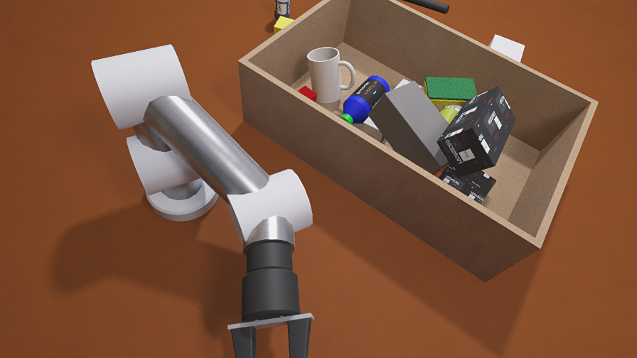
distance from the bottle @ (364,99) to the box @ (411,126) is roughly 178 mm
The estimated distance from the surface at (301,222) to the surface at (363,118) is 352 mm.
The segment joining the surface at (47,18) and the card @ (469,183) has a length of 1086 mm.
